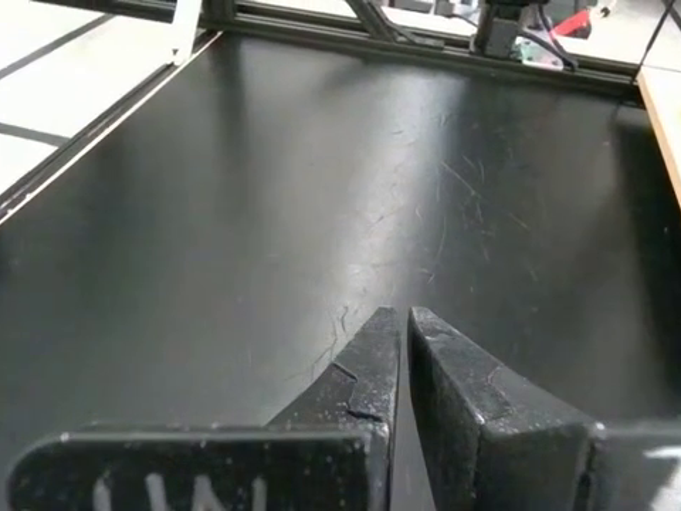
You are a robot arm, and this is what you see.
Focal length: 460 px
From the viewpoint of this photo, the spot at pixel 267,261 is 13.4 in away.
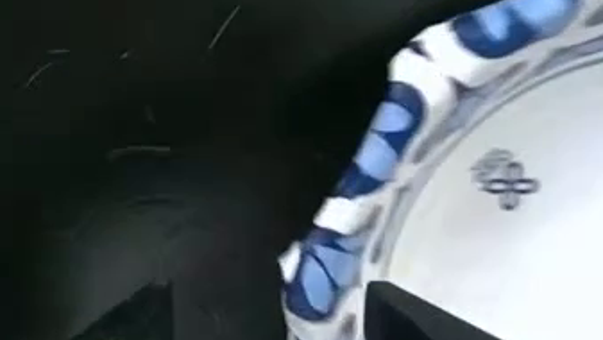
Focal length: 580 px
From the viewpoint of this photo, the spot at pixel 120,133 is 5.9 in away.
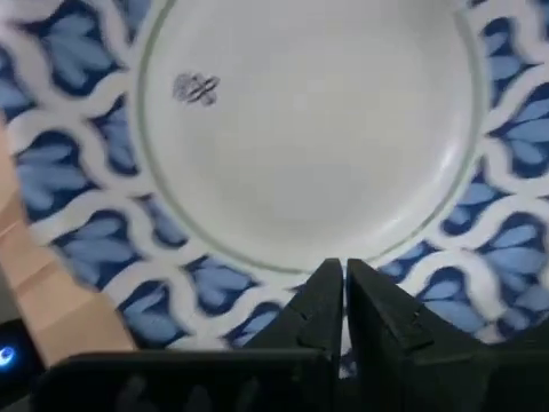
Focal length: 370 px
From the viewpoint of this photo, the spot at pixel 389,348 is 2.5 in away.
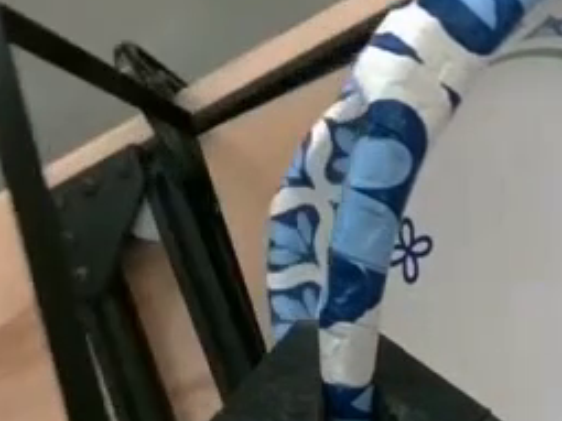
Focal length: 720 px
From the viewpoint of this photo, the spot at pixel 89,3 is 54.6 in away.
